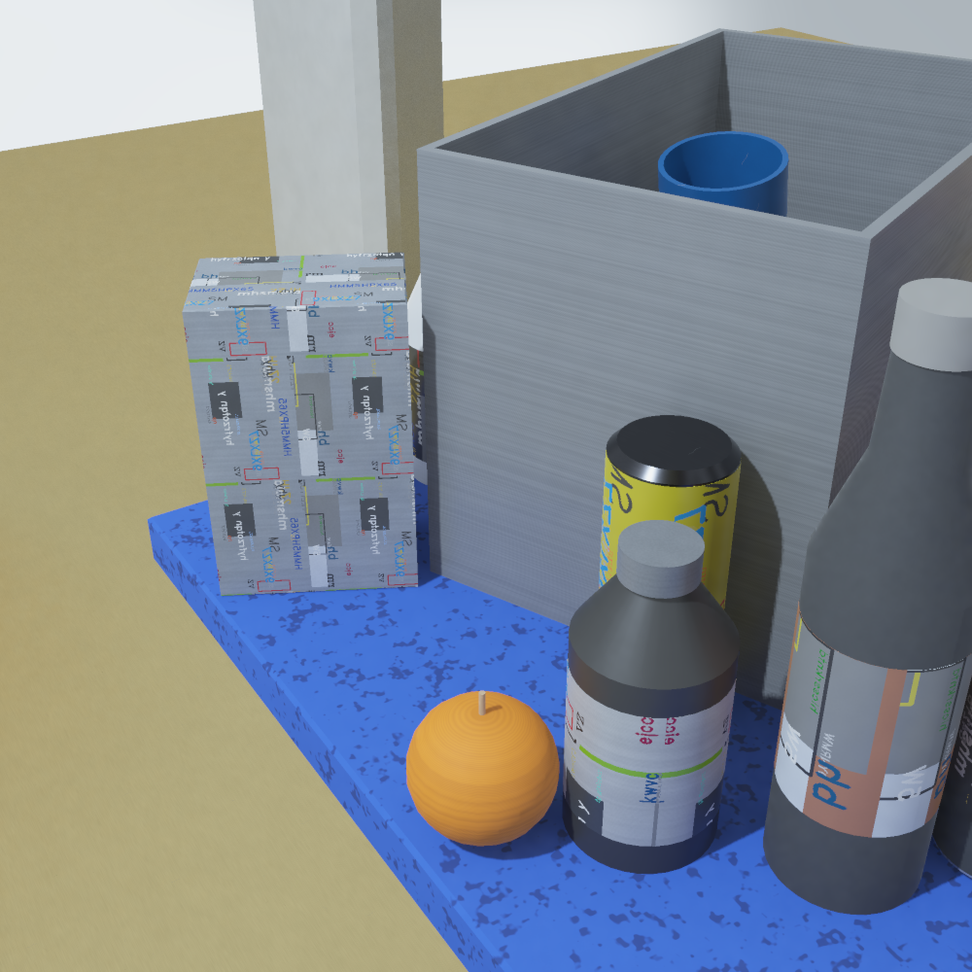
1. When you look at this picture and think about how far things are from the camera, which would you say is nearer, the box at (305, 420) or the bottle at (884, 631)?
the bottle
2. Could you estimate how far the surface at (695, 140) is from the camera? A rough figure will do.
approx. 69 centimetres
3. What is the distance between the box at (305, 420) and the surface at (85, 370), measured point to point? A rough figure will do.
approx. 259 centimetres
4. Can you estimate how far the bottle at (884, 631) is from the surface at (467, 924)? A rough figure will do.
approx. 19 centimetres
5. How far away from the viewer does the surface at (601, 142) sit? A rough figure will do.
approx. 67 centimetres
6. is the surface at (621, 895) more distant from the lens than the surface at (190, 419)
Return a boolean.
false
